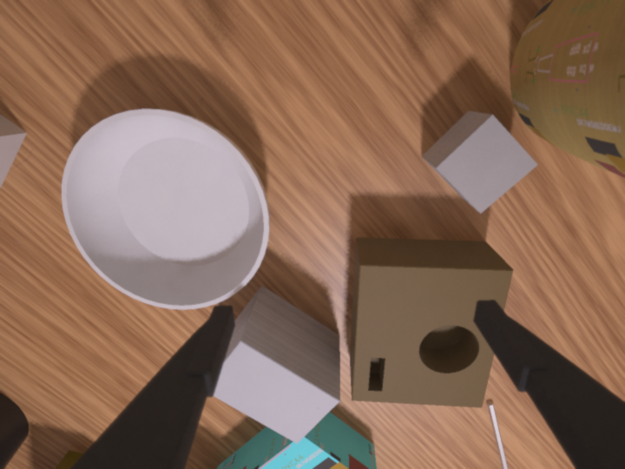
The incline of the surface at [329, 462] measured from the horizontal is 1°.
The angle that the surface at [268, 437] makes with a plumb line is 0°.
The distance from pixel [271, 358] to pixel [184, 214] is 87 mm.
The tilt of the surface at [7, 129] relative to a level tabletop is 90°.
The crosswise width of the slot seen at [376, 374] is 7 mm.
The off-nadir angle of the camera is 22°.
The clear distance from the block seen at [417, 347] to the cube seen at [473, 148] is 24 mm.
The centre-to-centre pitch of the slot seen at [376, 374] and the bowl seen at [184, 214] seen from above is 130 mm.
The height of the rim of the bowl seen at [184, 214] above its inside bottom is 22 mm.
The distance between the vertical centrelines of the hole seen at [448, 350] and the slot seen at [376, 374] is 38 mm.
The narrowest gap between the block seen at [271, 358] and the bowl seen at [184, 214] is 13 mm.
